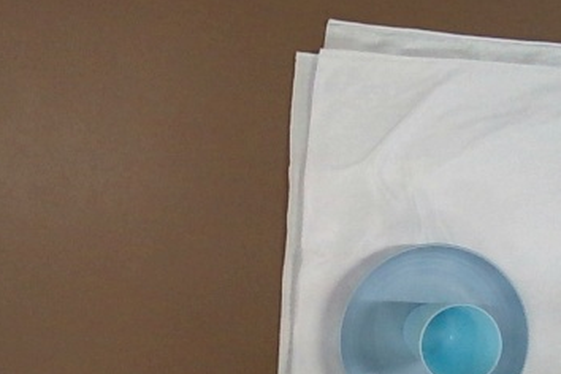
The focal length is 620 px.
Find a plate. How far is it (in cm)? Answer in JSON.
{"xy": [384, 355], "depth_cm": 64.1}
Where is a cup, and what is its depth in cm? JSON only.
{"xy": [461, 341], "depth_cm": 60.1}
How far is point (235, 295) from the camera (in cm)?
64.2
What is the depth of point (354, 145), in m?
0.637
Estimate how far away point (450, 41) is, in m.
0.635
